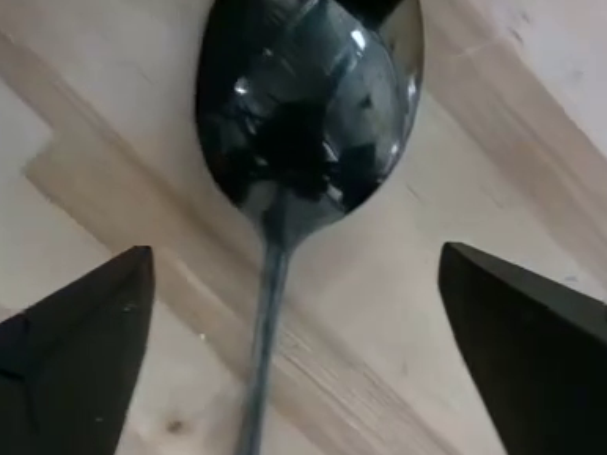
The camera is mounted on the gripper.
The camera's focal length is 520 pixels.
In the wrist view, how should the gripper be shifted to sit in line with the dark metal spoon near x=309, y=81? No need to be exact. Say it as you would aloud.
=> Zero centimetres left, four centimetres up.
